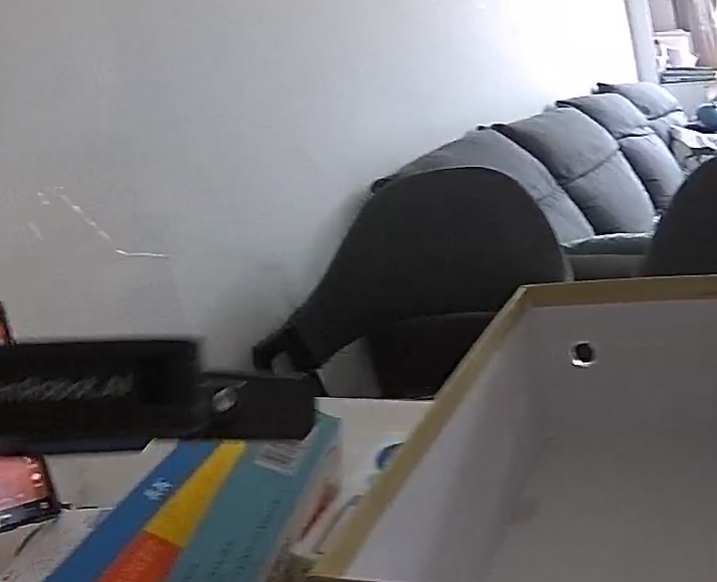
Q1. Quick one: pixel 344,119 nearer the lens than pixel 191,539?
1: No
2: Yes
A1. 1

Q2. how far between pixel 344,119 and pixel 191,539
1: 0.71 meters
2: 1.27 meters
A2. 2

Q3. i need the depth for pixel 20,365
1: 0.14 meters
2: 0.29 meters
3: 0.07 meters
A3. 1

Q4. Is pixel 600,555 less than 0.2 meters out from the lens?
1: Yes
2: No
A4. 2

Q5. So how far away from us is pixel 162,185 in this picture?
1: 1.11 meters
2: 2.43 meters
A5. 1

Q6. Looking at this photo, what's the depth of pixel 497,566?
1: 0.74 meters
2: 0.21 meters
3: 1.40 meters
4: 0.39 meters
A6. 4

